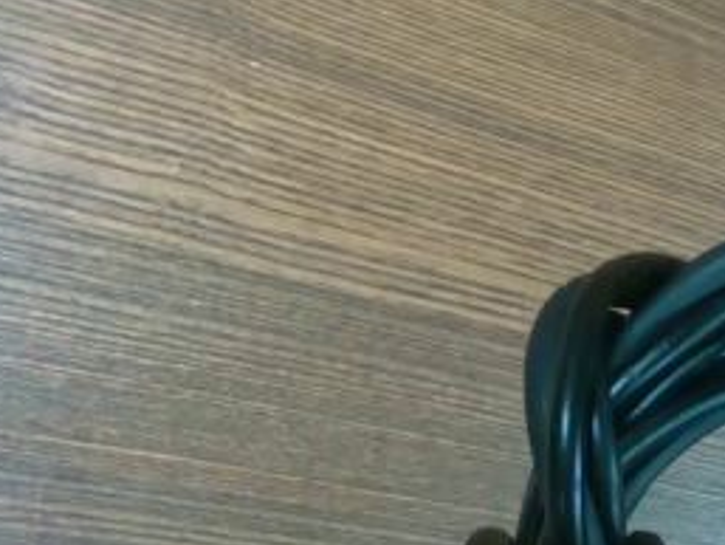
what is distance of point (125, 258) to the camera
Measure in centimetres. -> 22.3 centimetres
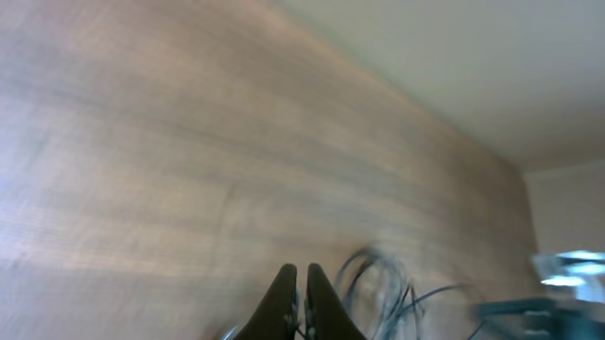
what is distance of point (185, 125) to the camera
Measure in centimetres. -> 32.6 centimetres
